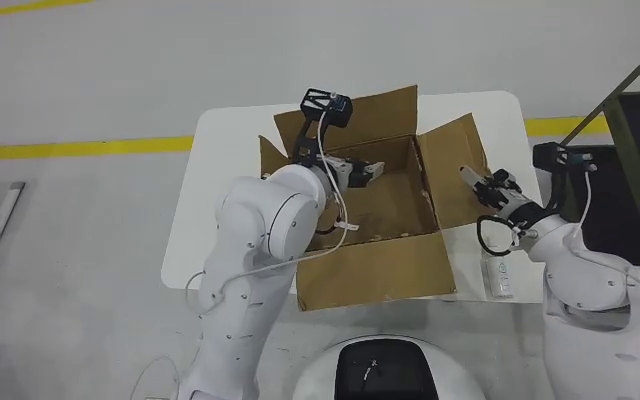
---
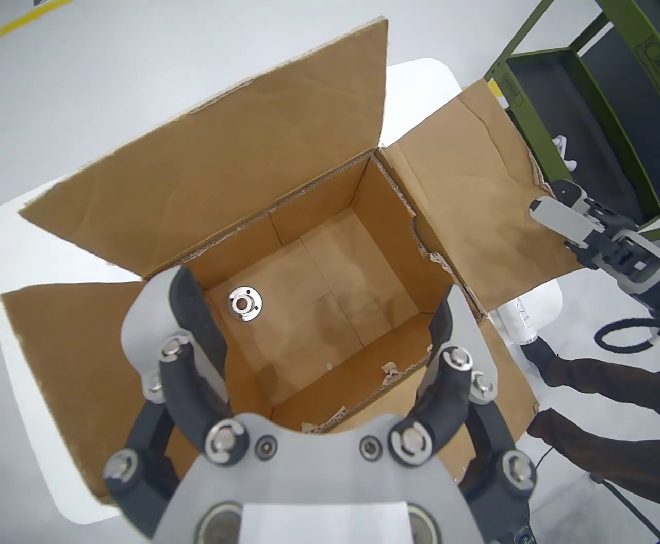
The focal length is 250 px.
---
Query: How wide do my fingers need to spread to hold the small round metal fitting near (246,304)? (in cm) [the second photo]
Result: 5.1
